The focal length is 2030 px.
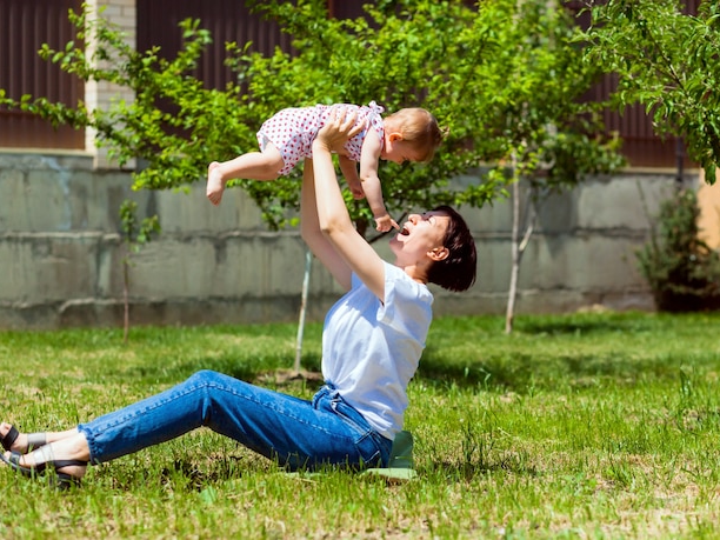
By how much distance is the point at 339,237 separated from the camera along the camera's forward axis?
809cm

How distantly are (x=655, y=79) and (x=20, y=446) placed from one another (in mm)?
5318

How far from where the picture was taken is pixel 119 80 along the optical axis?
52.1ft

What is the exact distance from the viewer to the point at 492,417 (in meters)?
12.1

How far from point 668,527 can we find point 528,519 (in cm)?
52

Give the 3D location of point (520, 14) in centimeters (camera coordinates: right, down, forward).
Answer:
(167, -266, 2111)

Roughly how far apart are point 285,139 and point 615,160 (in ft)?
52.0

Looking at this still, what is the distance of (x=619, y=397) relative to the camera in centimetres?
1414

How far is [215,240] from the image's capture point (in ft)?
78.5

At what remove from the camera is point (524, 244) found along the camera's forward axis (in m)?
24.6

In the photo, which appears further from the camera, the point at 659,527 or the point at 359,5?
the point at 359,5

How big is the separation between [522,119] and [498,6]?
4.09 m

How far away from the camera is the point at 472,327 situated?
2414cm

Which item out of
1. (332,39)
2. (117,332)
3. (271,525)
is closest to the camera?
(271,525)

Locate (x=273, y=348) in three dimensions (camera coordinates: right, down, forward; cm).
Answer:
(-84, 76, 1962)

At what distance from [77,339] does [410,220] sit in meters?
12.6

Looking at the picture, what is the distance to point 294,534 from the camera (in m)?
7.21

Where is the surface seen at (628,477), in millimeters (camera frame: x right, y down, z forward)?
(1193, 919, 8992)

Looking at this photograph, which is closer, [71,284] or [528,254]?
[71,284]

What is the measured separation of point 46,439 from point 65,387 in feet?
21.2

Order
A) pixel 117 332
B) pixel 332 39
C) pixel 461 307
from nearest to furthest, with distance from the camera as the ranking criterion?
pixel 332 39, pixel 117 332, pixel 461 307

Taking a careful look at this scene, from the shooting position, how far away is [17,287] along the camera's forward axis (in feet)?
73.1

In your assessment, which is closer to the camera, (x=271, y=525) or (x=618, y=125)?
(x=271, y=525)
